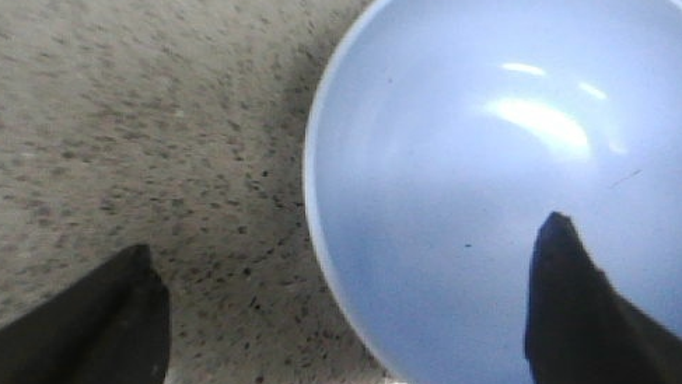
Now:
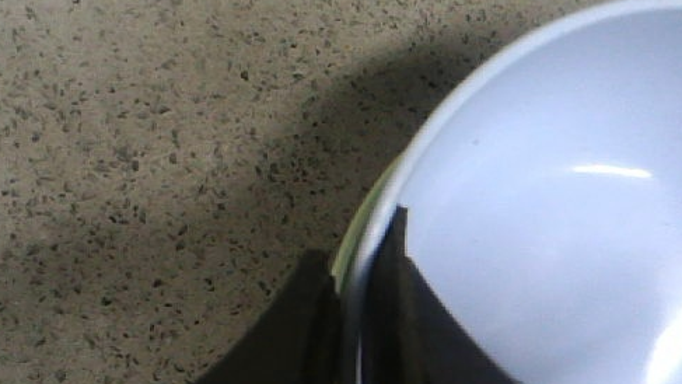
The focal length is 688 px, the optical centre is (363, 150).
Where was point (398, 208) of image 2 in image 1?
moved
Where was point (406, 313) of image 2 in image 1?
on the gripper
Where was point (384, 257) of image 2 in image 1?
on the gripper
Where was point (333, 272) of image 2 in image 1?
on the gripper
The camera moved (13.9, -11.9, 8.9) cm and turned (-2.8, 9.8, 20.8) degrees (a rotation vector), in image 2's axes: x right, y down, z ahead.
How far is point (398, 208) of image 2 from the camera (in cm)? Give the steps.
In image 1: it moved, so can't triangulate
Depth by eye ≈ 12.5 cm
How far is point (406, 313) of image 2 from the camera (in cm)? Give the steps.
In image 1: it moves with the camera, so can't triangulate
Depth by eye ≈ 9.1 cm
